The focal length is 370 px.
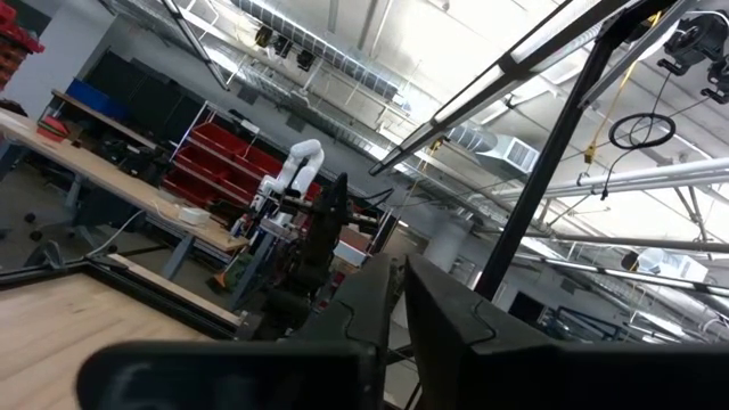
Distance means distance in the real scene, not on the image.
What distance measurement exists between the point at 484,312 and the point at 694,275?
5.14 metres

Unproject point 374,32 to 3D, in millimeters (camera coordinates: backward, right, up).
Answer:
(-3609, 71, 1731)

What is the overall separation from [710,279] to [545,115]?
8.202ft

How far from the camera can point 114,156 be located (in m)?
2.77

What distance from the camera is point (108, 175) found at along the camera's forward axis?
90.69 inches

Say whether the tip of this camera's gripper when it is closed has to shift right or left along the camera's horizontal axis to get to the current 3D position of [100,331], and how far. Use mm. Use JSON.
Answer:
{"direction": "left", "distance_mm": 401}

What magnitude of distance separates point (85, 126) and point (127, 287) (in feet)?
15.29

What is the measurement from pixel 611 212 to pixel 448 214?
1894 mm

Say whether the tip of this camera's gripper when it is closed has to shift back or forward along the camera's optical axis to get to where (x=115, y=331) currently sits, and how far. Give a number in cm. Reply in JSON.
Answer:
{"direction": "forward", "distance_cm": 44.8}

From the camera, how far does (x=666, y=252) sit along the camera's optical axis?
4.02 m

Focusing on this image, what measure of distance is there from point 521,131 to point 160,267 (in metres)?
3.87

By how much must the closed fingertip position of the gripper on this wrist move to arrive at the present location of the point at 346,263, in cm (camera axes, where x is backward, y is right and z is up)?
(-262.4, -15.9, -38.6)

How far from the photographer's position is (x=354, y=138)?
4888 millimetres

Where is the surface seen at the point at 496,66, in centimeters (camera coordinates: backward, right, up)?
(-223.3, 78.5, 86.5)

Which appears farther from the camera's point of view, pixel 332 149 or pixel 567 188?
pixel 332 149

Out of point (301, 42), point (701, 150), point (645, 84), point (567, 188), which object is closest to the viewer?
point (645, 84)

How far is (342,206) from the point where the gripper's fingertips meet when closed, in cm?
53.8

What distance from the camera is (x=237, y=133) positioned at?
4.93 metres

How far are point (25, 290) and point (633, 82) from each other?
3.34 metres

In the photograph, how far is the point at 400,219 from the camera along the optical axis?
16.215ft

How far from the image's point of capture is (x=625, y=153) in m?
3.07

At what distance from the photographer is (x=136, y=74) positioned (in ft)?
15.53

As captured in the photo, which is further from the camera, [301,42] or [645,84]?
[301,42]

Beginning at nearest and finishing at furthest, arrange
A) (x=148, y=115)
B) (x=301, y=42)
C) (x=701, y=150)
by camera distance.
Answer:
(x=701, y=150)
(x=301, y=42)
(x=148, y=115)

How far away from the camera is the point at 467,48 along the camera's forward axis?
3115mm

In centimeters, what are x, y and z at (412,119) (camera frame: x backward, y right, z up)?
(-429.3, 53.4, 104.4)
